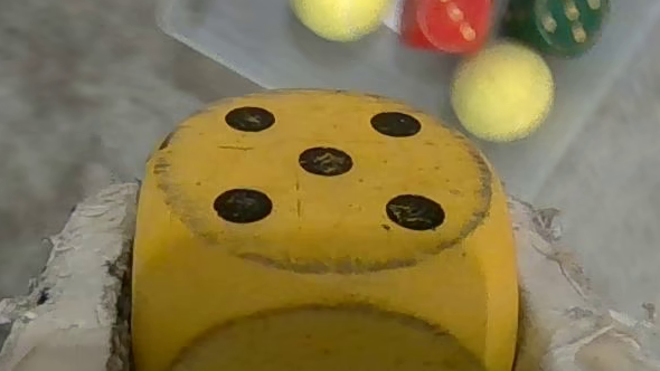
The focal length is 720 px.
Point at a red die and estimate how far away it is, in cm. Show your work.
Position in the image: (445, 17)
Edges: (402, 8), (490, 17)
Apparent size = sqrt((490 - 402)**2 + (17 - 8)**2) = 88 px
Physical size ~ 5.6 cm
Depth = focal length * physical size / apparent size = 720 * 5.6 / 88 = 45.8 cm
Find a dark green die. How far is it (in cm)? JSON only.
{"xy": [559, 6], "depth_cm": 45.8}
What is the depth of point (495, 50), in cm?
47.3
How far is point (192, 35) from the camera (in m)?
0.500
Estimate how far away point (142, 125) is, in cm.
52.2
